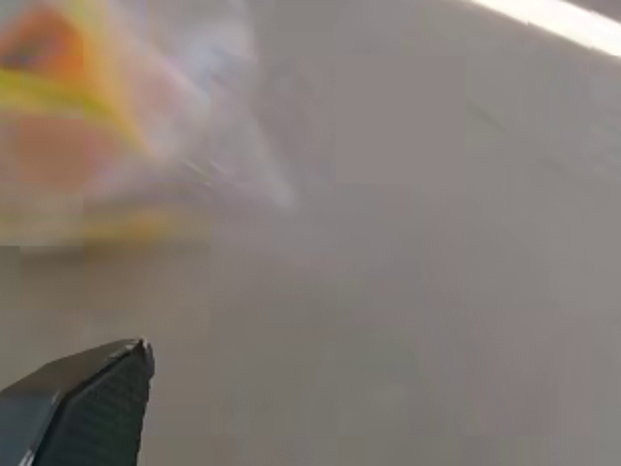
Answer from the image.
| the spot at (562,52)-the spot at (72,459) closer to camera | The spot at (72,459). |
| the spot at (12,411)-the spot at (479,14) closer to camera | The spot at (12,411). |
| the spot at (141,399)-the spot at (70,437) closer to camera | The spot at (70,437). |
| the spot at (4,397) range from camera | 0.08 m. |
